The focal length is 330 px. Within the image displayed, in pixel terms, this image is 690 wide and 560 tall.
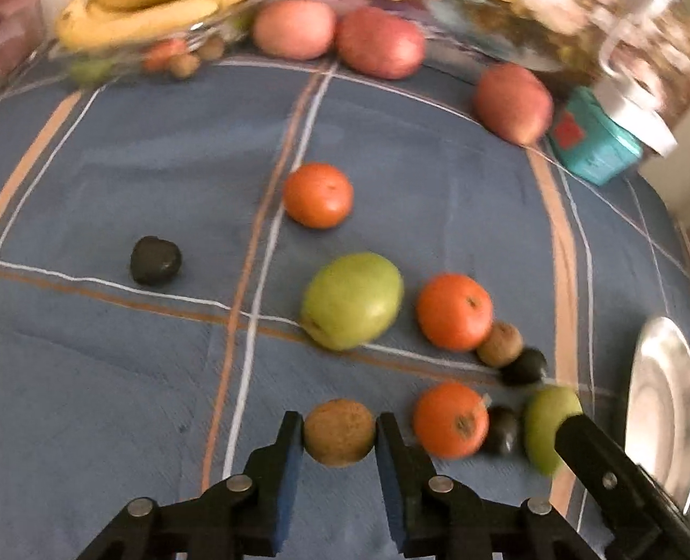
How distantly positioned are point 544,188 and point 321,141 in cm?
19.6

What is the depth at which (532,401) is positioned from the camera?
157 millimetres

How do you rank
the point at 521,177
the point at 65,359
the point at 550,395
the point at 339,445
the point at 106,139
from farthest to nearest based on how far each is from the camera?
the point at 521,177 > the point at 106,139 > the point at 550,395 > the point at 65,359 > the point at 339,445

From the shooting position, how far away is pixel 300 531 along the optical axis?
0.395 ft

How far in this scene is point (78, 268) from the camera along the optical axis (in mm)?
146

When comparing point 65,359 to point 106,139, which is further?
point 106,139

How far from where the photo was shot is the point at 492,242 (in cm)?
20.8

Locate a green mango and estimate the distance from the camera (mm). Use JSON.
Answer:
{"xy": [545, 429], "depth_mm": 143}

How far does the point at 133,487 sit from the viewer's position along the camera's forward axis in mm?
111

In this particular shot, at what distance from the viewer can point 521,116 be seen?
0.771ft

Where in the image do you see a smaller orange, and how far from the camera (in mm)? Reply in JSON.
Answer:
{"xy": [317, 195], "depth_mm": 165}

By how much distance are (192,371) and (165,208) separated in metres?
0.097

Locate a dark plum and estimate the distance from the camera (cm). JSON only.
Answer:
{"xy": [502, 430], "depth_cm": 14.4}

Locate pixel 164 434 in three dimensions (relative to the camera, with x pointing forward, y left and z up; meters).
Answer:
(0.126, 0.085, -0.069)

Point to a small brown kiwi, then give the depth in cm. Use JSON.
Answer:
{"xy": [339, 431], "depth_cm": 10.3}

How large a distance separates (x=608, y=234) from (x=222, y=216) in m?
0.350

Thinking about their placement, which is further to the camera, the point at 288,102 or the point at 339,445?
the point at 288,102

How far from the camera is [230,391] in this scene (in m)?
0.141

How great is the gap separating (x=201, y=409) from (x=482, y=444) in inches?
5.55

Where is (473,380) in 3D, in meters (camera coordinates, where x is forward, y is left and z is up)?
(0.170, -0.073, -0.054)

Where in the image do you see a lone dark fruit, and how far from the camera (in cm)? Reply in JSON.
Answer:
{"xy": [155, 260], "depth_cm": 14.3}

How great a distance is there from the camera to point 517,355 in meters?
0.165

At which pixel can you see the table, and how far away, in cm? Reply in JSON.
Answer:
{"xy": [88, 386], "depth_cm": 12.4}
